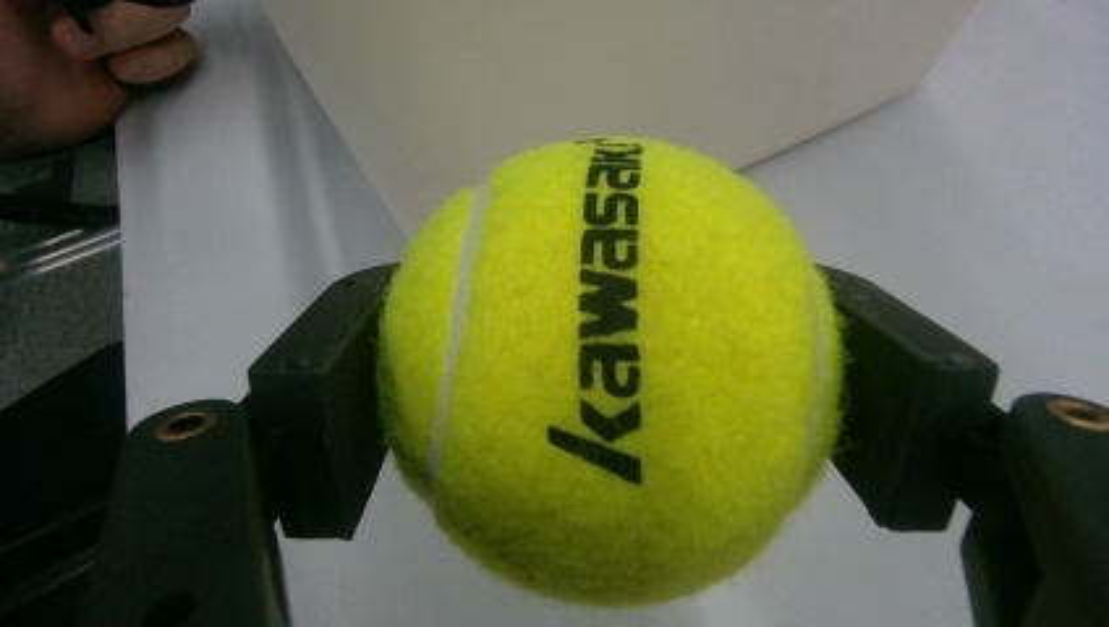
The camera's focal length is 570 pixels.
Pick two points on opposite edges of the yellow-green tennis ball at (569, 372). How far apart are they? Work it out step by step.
True size ≈ 6.2 cm
Endpoints: (380, 372), (838, 372)
Apparent size = 838 − 380 = 458 px
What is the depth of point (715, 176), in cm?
7.9
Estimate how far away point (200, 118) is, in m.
0.296
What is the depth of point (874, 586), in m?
0.169
